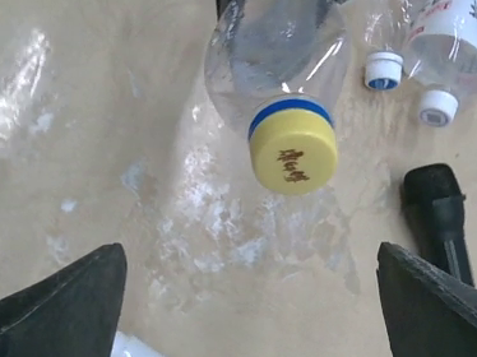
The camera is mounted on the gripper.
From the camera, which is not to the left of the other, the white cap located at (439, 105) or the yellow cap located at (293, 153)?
the white cap
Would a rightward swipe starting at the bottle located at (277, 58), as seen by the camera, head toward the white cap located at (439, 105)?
yes
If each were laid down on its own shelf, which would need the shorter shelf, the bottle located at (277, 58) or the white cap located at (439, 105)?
the white cap
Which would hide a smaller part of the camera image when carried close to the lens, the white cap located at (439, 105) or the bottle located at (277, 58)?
the white cap
